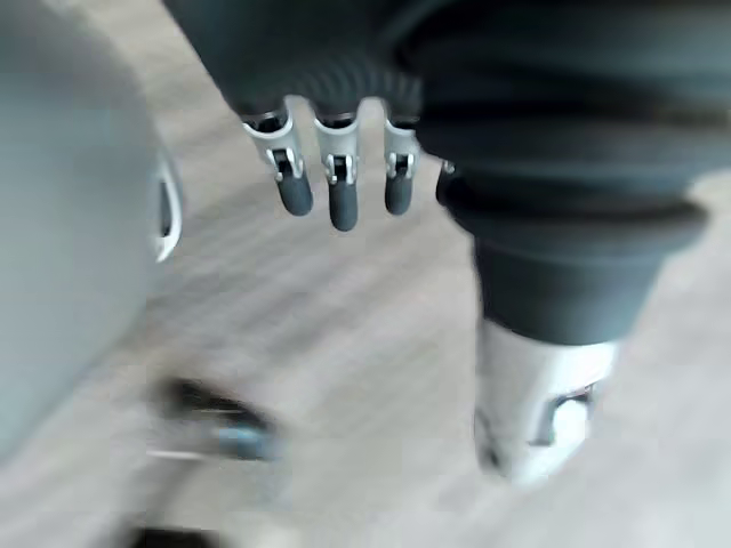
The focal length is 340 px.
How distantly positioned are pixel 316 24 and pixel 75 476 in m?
0.63

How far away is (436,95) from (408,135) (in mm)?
119

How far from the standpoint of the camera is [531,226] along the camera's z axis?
98 millimetres

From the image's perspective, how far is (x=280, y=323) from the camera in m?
0.58

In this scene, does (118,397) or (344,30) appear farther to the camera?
(118,397)

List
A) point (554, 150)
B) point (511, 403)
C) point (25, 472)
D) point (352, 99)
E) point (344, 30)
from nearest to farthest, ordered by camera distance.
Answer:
1. point (554, 150)
2. point (344, 30)
3. point (352, 99)
4. point (511, 403)
5. point (25, 472)

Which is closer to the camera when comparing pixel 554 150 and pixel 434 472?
pixel 554 150

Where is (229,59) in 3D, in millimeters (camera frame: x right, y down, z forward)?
(-51, -78, 121)

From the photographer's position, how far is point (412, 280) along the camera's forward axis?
67.4 cm

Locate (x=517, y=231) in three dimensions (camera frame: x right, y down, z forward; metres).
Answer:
(0.046, -0.017, 0.110)

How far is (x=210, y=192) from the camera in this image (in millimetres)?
556

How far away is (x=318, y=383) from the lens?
590 millimetres

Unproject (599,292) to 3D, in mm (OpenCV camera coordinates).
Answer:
(88, 4, 134)

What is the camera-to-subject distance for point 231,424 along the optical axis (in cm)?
53.5

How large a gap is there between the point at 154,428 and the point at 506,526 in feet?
2.25

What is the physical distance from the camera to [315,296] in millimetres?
603

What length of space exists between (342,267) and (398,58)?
0.52 metres

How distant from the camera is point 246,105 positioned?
14.6 centimetres

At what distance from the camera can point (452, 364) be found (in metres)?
0.69

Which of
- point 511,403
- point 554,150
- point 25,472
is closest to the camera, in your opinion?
point 554,150

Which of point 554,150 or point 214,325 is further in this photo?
point 214,325

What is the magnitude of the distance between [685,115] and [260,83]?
133mm

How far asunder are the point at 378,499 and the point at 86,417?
47.3cm
